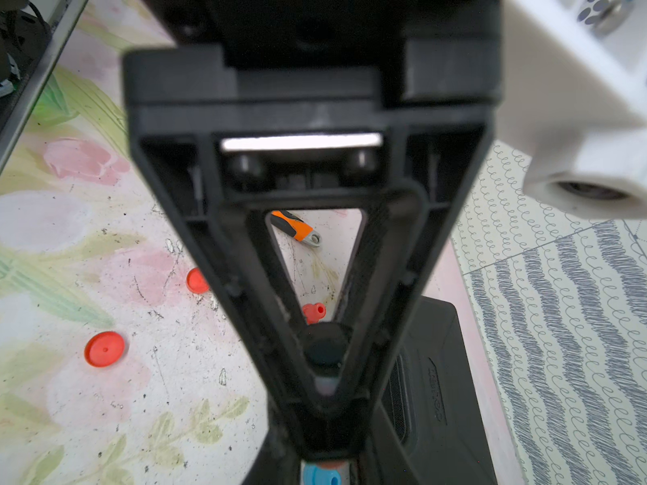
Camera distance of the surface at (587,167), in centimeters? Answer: Approximately 7.4 cm.
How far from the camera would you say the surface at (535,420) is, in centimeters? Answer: Approximately 48.7 cm.
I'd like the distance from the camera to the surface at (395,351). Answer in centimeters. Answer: Approximately 6.2 cm.
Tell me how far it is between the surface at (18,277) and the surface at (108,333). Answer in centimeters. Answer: Approximately 8.0 cm.
